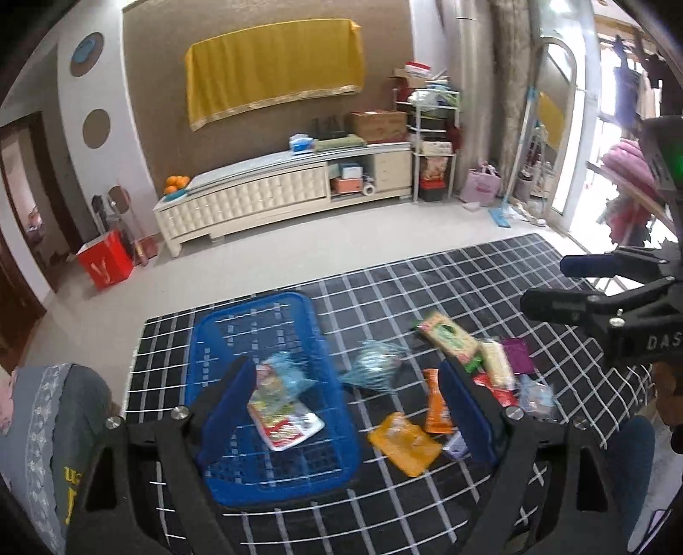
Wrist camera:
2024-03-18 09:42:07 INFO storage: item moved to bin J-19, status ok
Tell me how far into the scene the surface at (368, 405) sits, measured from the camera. Approx. 35.5 centimeters.
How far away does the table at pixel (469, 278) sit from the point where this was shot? Approx. 53.5 centimeters.
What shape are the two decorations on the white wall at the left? Round, like discs
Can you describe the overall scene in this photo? A gripper is working over a dark surface with a white grid pattern, where a blue plastic basket and a scatter of colourful packets lie. Behind it is a bright room with a long white cabinet, a yellow cloth on the wall, a shelf rack and a tall mirror.
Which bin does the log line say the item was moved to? The item was moved to bin J-19.
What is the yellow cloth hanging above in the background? The yellow cloth hangs above the long white cabinet.
